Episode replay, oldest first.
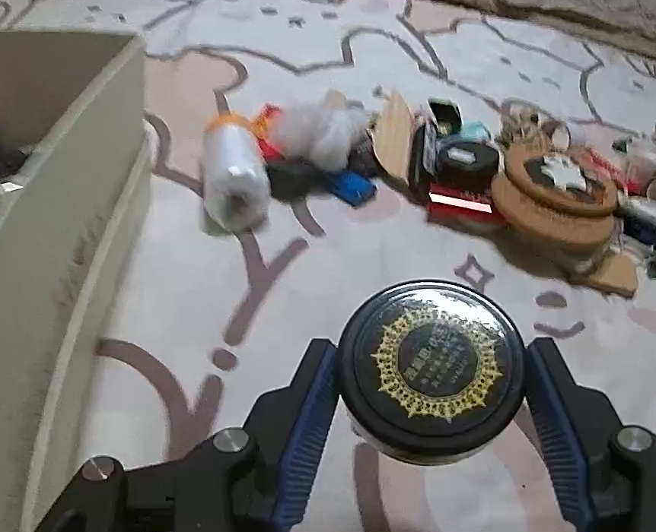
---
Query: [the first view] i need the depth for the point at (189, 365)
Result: 23.1 cm
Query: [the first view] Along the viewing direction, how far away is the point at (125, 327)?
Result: 24.2 cm
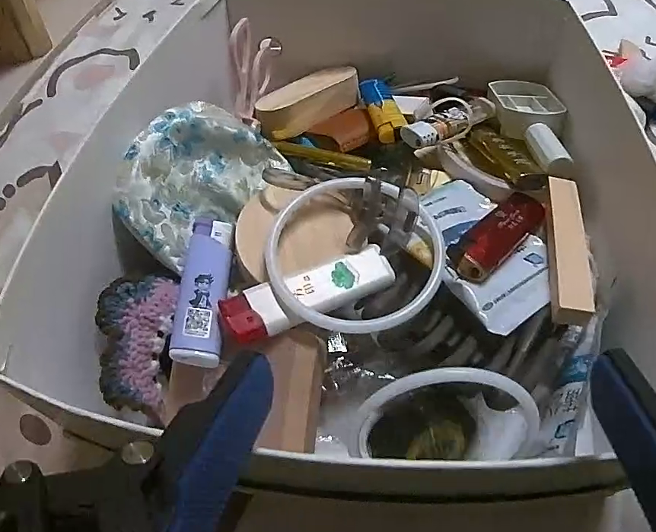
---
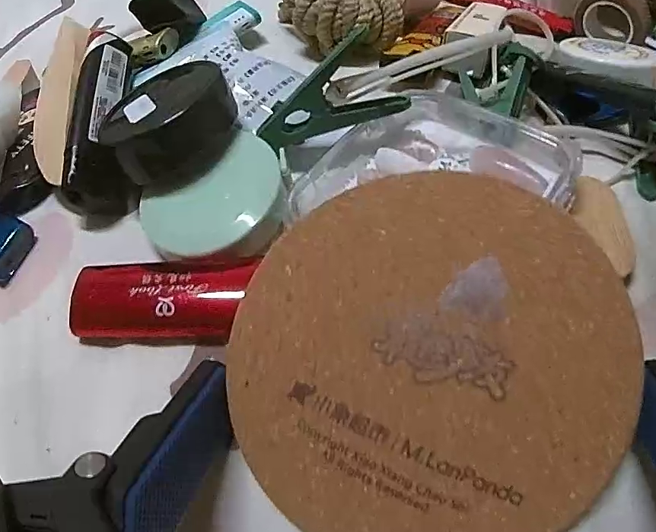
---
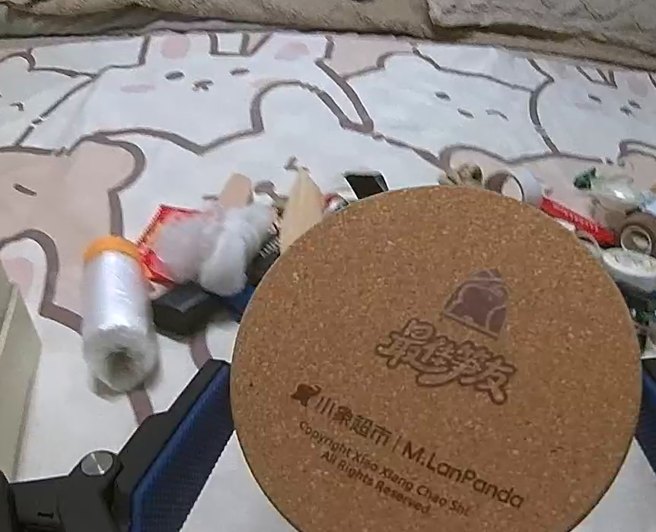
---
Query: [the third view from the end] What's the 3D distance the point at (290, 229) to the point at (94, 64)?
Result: 36.6 cm
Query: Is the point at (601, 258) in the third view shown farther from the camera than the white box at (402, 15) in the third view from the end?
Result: nope
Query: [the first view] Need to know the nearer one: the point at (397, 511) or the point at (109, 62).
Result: the point at (397, 511)
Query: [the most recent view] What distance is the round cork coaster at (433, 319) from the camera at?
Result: 10.3 cm
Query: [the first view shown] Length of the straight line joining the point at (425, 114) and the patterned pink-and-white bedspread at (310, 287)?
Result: 18.9 cm
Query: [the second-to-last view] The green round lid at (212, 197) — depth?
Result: 14.2 cm
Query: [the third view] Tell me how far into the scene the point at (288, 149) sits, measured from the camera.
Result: 15.9 cm
